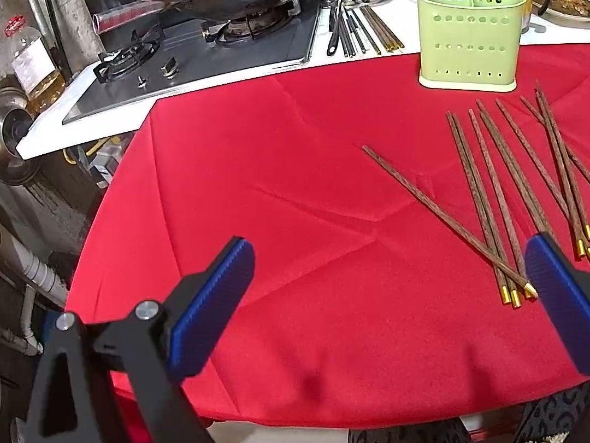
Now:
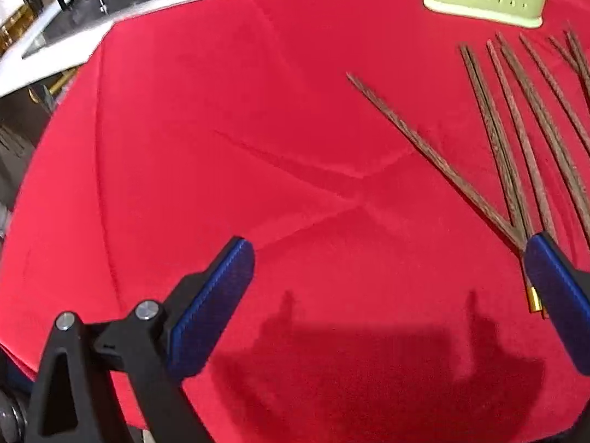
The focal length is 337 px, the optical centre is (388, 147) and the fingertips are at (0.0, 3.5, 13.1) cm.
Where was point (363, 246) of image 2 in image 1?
[379, 268]
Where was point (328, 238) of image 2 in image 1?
[352, 265]
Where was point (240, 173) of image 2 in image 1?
[282, 222]
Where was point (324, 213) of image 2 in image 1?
[349, 247]
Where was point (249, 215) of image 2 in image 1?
[291, 251]
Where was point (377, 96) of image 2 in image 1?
[385, 161]
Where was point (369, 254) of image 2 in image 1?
[384, 273]
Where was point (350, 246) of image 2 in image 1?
[370, 271]
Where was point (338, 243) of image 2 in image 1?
[361, 269]
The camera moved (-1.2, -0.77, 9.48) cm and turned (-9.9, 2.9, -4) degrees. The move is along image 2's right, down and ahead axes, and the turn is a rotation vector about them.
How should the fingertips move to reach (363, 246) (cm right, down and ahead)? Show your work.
Same point in image 1: (379, 268)
Lens distortion: too large to triangulate
Depth ≈ 20.1 cm
Right of the camera ≈ -1.6 cm
Down from the camera ≈ 6.1 cm
From the fingertips = (right, down, depth) - fingertips = (-1.6, 6.1, 20.1) - (0.0, 3.5, 13.1) = (-1.6, 2.6, 7.0) cm
Is that point where the fingertips would close? no
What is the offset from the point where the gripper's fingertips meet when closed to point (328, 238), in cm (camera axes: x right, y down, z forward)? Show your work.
Same point in image 1: (352, 265)
Lens distortion: too large to triangulate
Depth ≈ 20.4 cm
Right of the camera ≈ -3.8 cm
Down from the camera ≈ 5.7 cm
From the fingertips = (right, down, depth) - fingertips = (-3.8, 5.7, 20.4) - (0.0, 3.5, 13.1) = (-3.8, 2.2, 7.3) cm
Is that point where the fingertips would close? no
